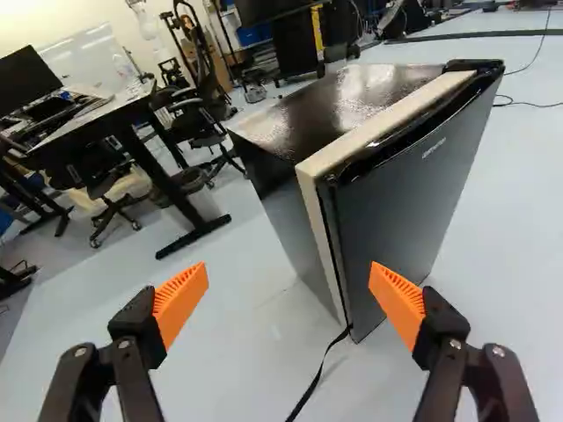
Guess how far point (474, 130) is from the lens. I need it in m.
0.45 metres.
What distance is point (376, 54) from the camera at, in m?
3.70 metres.
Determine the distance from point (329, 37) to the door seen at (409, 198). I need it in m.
4.76 metres.
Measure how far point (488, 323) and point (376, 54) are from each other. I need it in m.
4.51 metres.
